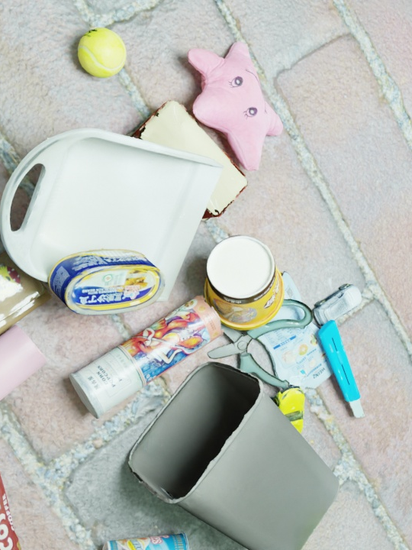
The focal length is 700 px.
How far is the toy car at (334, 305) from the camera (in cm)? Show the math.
Edge pixels: (314, 317), (359, 290)
Physical span parallel to the image plane ≈ 8.6 cm
Span in pixels = √((359 - 314)² + (317 - 290)²) = 52 px
Depth = focal length × physical span / span in pixels = 700 × 8.6 / 52 = 115.8 cm
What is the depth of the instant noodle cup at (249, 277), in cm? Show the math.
Edge pixels: (244, 235), (244, 330)
Physical span parallel to the image plane ≈ 13.5 cm
Span in pixels = 330 - 235 = 95 px
Depth = focal length × physical span / span in pixels = 700 × 13.5 / 95 = 99.5 cm
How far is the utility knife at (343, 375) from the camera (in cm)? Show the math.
Edge pixels: (324, 324), (359, 418)
Physical span parallel to the image plane ≈ 16.0 cm
Span in pixels = √((359 - 324)² + (418 - 324)²) = 100 px
Depth = focal length × physical span / span in pixels = 700 × 16.0 / 100 = 112.0 cm
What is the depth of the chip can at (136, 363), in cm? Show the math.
Edge pixels: (80, 399), (216, 314)
Physical span parallel to the image plane ≈ 22.5 cm
Span in pixels = √((216 - 80)² + (399 - 314)²) = 160 px
Depth = focal length × physical span / span in pixels = 700 × 22.5 / 160 = 98.4 cm
